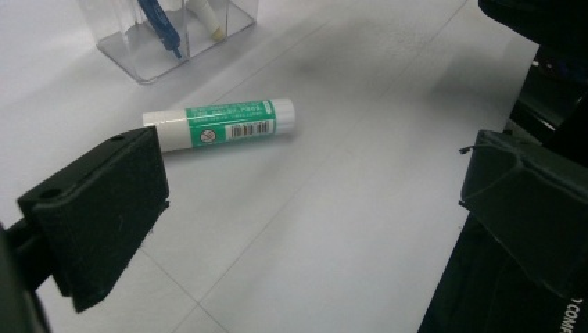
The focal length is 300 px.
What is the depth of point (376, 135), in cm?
24.6
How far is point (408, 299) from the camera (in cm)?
18.5
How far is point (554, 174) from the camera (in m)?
0.063
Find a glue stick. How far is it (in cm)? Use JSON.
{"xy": [193, 128], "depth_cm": 18.6}
